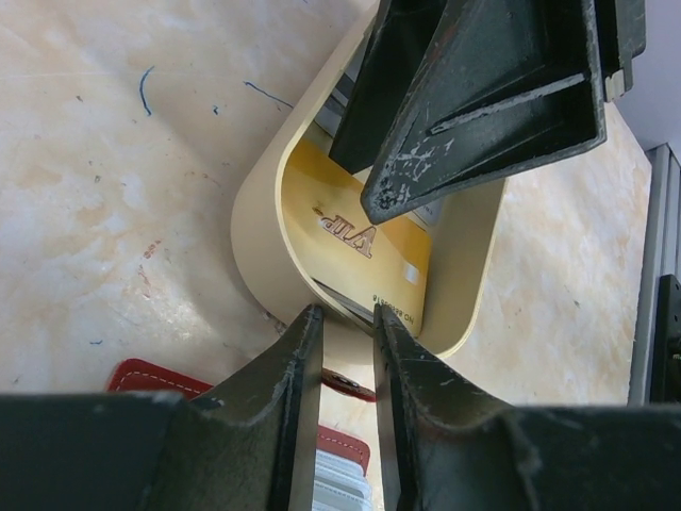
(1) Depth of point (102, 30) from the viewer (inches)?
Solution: 6.6
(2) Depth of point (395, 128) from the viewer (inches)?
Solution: 5.7
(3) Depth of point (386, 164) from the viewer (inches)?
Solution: 5.8
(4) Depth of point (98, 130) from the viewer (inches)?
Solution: 6.2
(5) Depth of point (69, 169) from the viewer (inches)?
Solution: 5.8
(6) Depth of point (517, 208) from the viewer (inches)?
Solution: 12.3
